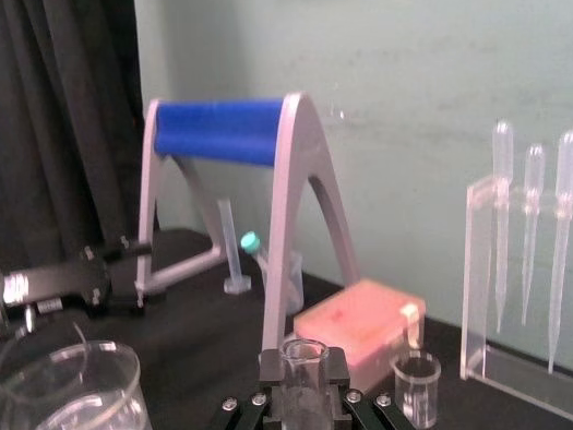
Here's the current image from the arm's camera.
<question>Which of the surface at (494, 386) and the surface at (180, 4) is at the greater distance from the camera?</question>
<answer>the surface at (180, 4)</answer>
<question>Does the camera see the surface at (258, 308) from a shorter distance than the surface at (396, 68)? Yes or no?</question>
<answer>yes</answer>
<question>Could you estimate how far the surface at (380, 19) is from the camera (m)?</question>
<answer>0.733 meters</answer>
